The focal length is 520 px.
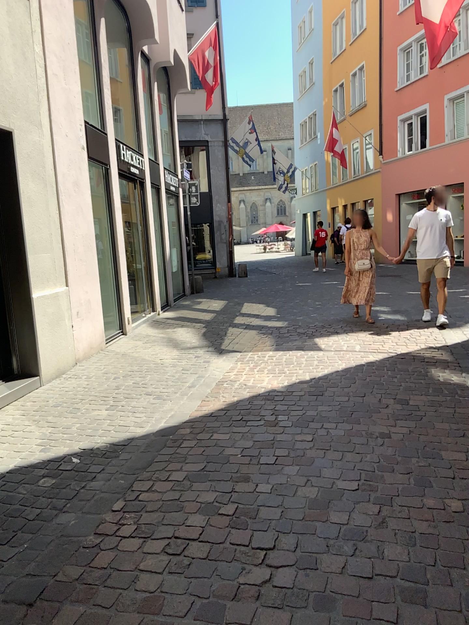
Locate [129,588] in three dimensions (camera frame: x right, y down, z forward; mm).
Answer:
(-417, 1093, 2055)

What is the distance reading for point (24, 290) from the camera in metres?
4.97

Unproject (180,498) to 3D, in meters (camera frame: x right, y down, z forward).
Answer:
(-0.28, 0.97, 2.71)

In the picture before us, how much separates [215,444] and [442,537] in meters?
1.52

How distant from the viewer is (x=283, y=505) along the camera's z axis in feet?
8.41

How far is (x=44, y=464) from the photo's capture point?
3.19 meters

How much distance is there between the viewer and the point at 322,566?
2.10m

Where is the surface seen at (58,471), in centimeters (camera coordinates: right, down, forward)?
(-105, 96, 312)

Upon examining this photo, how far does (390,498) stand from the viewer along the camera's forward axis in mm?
2588

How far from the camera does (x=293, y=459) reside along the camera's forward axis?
10.1 feet

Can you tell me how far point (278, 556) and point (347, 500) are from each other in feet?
1.83

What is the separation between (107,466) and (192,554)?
1122mm

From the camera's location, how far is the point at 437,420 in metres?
3.60

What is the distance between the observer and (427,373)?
4.72m

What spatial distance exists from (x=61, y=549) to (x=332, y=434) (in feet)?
5.85

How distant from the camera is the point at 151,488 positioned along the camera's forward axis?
2855 mm
